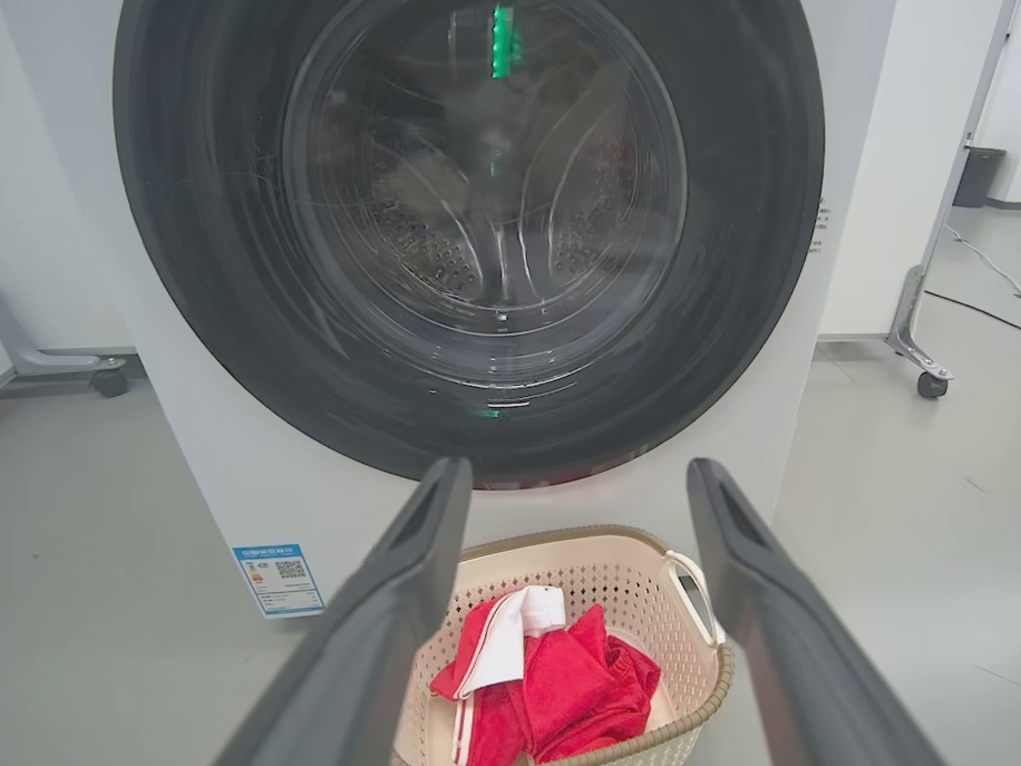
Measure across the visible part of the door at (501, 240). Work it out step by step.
True span: about 46.0 cm
Opposite edges: (143, 240), (809, 240)
Span in the image = 809 - 143 = 666 px
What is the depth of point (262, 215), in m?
0.375
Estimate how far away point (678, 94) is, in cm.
36.7
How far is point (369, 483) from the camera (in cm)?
51.6
